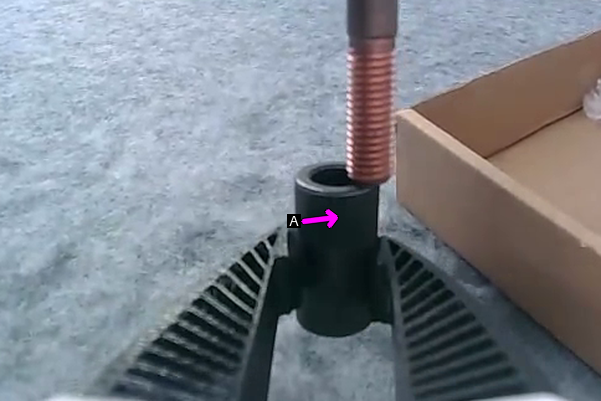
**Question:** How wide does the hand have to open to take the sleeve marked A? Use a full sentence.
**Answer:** The span of the sleeve marked A from edge to edge is 0.018 meters.

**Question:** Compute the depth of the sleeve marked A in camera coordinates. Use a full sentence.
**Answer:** The distance between the lens and the sleeve marked A is 0.108 meters.

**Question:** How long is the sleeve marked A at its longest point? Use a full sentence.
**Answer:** Judging from the image, the sleeve marked A is about 0.037 meters long.

